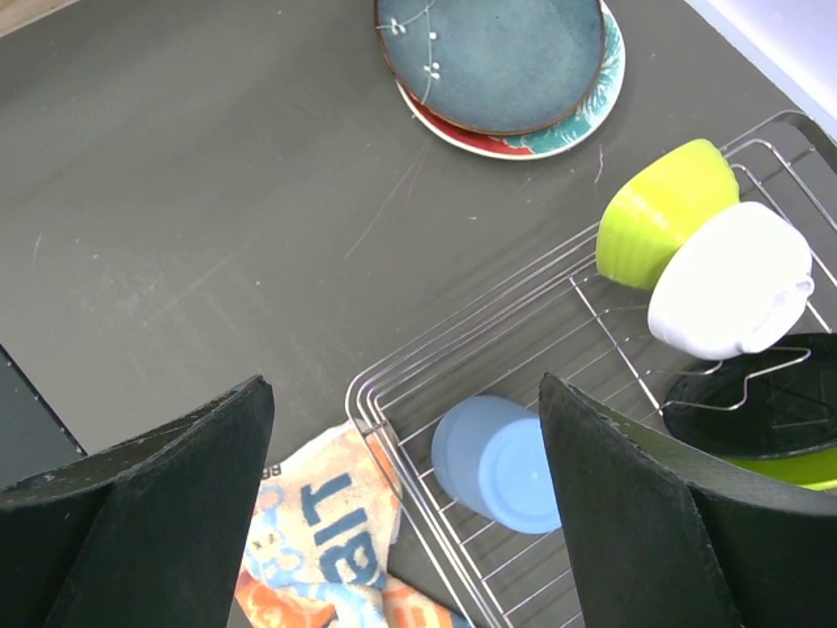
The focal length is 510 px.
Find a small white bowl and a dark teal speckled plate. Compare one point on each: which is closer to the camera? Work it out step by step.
Small white bowl: pixel (734, 291), depth: about 30.7 cm
Dark teal speckled plate: pixel (478, 62), depth: about 47.1 cm
Depths: 30.7 < 47.1
Closer to the camera: small white bowl
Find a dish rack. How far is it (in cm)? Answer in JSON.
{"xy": [559, 319], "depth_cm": 44.9}
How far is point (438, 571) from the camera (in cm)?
40.2
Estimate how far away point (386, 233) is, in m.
0.455
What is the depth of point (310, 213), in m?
0.454
